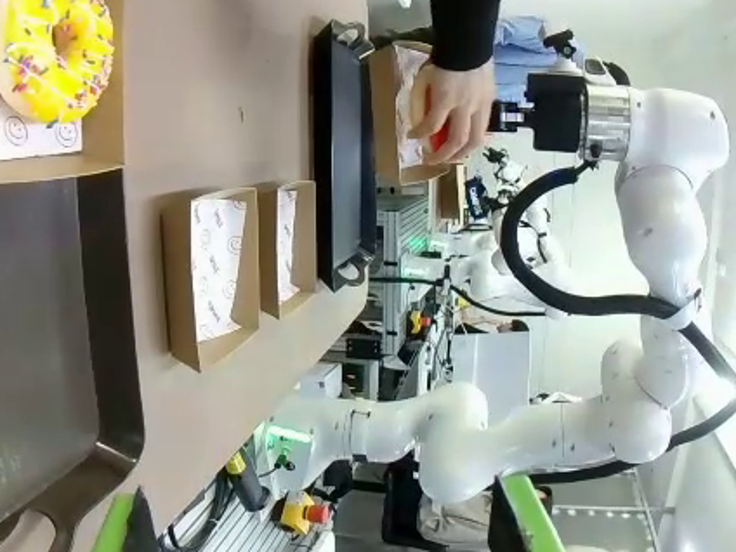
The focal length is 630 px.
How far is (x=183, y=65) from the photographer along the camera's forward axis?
50.5 cm

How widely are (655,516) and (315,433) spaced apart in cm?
442.4

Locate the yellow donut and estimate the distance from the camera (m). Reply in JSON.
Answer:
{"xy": [59, 21], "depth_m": 0.300}

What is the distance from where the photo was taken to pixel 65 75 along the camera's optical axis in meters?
0.299

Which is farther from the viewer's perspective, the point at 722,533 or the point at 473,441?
the point at 722,533

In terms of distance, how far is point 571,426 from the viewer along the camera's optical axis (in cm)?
89.9

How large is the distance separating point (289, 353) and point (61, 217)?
0.485 meters

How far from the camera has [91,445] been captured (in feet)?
1.309

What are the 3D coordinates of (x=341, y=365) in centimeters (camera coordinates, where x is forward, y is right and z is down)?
(292.4, -12.4, 41.9)

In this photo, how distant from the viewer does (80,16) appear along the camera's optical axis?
1.009ft

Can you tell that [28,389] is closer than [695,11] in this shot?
Yes

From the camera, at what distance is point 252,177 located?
67.4 centimetres

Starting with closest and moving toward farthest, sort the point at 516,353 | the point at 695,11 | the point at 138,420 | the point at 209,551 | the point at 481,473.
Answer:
1. the point at 138,420
2. the point at 209,551
3. the point at 481,473
4. the point at 516,353
5. the point at 695,11

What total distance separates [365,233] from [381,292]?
1.608 metres

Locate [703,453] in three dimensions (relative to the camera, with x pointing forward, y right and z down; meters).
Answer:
(3.755, 2.299, 1.193)

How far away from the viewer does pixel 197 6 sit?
20.34 inches

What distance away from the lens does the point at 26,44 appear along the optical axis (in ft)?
0.882

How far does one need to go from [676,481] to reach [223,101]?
4.695 metres
